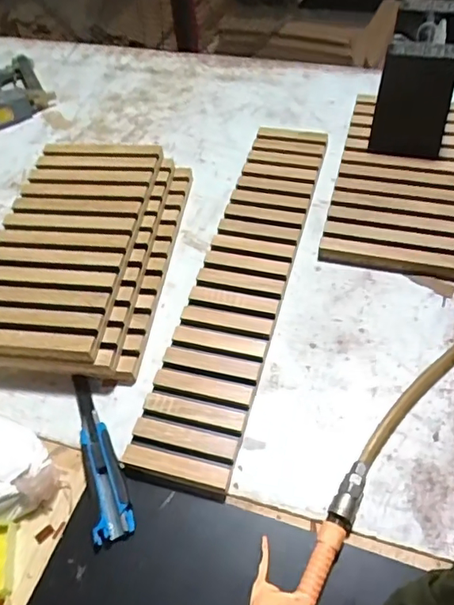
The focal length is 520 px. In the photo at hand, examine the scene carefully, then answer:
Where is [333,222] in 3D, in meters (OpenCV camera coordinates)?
(0.142, -0.107, 0.698)

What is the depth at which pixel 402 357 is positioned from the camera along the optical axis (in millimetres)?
594

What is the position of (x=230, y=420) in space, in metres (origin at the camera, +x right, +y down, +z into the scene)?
(0.004, 0.125, 0.544)

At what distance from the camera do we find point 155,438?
0.541m

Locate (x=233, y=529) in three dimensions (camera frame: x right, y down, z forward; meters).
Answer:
(0.006, 0.220, 0.497)

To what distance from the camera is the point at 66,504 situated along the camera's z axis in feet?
1.738

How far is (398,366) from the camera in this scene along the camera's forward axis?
590 millimetres

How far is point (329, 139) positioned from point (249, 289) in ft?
1.049

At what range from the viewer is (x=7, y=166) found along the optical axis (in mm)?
854

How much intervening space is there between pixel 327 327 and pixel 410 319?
99mm

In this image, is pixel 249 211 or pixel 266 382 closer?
pixel 266 382

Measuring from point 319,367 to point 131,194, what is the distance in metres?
0.338

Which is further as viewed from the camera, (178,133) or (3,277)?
(178,133)

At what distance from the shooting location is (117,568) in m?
0.487

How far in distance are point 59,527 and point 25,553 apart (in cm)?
3.7

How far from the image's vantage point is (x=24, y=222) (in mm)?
682

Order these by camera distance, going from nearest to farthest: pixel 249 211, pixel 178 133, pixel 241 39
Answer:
pixel 249 211, pixel 178 133, pixel 241 39

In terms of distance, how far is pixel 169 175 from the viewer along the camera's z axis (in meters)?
0.760

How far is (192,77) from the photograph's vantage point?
0.964 meters

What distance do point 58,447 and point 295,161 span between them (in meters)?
0.520

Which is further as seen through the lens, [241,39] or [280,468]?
[241,39]

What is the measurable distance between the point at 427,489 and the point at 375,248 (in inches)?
12.00

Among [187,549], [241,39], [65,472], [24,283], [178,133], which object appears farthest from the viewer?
[241,39]
